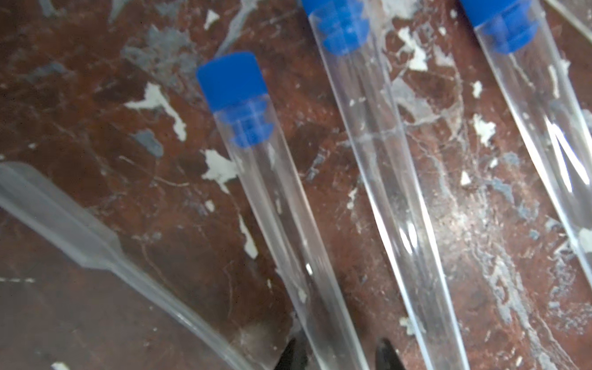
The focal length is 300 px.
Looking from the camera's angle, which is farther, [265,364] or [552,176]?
[265,364]

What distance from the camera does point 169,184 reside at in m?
0.096

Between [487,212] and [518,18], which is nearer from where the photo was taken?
[518,18]

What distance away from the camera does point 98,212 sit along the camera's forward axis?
0.324 ft

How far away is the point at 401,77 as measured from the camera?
8.5 cm

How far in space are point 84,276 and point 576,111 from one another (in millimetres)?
162

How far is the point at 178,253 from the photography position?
0.329 ft

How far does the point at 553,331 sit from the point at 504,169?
6.5 centimetres

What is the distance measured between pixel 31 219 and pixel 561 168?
0.538ft

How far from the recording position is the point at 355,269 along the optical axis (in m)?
0.098

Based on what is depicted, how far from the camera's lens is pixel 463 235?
0.094 metres

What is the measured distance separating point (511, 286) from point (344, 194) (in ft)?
0.225

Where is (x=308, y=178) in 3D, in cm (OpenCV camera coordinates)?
(0.5, -0.2, 9.3)

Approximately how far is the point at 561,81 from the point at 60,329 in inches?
6.86

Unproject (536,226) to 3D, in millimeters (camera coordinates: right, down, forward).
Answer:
(83, 13, 92)

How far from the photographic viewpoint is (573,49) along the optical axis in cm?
8.0

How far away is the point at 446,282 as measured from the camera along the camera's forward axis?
0.098 meters

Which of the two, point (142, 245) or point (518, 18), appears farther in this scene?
point (142, 245)

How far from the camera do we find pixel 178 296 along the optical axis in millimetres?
103

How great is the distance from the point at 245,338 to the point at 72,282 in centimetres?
5.6

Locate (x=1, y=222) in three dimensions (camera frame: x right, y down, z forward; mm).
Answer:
(-84, 10, 101)
